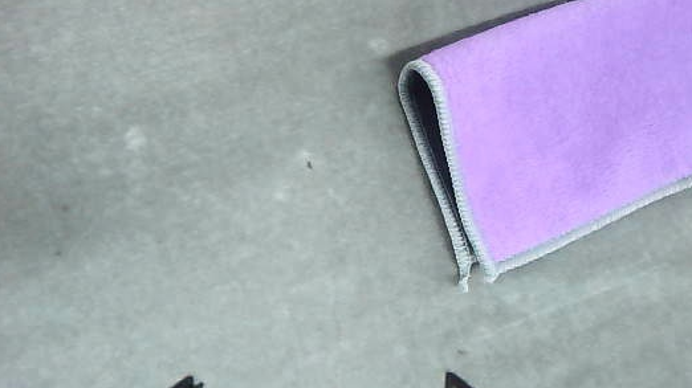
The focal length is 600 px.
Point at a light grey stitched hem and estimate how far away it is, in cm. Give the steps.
Location: (469, 250)
Opposite edges: (412, 61), (475, 260)
Apparent span = √((475 − 412)² + (260 − 61)²) = 209 px
Physical span ≈ 10.3 cm
Depth = focal length × physical span / apparent span = 600 × 10.3 / 209 = 29.6 cm
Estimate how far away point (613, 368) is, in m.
0.329
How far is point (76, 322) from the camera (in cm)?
26.6
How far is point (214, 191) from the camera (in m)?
0.281
